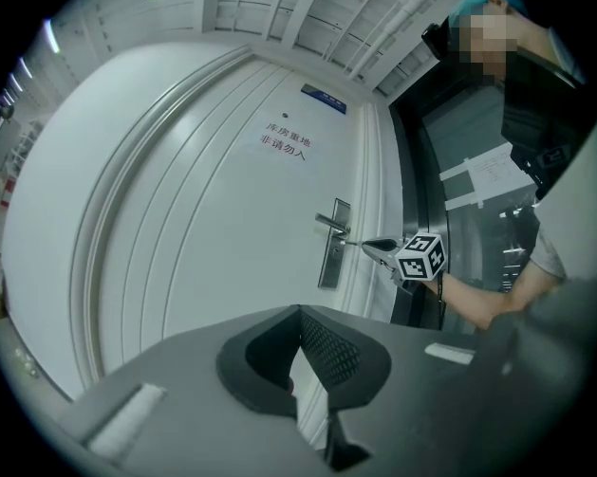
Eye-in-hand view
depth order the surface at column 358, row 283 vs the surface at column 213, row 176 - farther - the surface at column 358, row 283
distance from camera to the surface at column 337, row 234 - 50 centimetres
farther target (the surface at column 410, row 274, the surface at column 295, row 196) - the surface at column 295, row 196
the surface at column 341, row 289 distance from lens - 47 centimetres
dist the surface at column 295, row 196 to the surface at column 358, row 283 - 37 centimetres
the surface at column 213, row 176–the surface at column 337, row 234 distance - 47 centimetres
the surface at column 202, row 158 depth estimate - 39 centimetres
